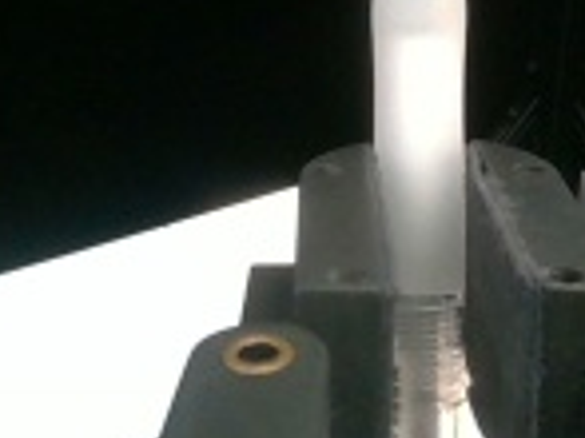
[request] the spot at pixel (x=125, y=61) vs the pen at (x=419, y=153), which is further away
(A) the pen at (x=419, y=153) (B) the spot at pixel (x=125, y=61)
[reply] (B)
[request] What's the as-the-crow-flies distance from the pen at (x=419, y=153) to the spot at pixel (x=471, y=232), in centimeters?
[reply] 1.0 centimeters
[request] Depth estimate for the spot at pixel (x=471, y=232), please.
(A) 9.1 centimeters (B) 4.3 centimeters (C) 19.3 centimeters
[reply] (A)
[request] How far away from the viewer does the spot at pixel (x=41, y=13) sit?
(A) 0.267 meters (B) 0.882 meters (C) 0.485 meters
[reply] (B)
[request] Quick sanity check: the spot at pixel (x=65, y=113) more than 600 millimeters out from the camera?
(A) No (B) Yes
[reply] (B)
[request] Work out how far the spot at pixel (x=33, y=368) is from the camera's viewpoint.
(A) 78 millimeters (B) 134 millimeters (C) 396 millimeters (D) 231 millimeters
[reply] (C)
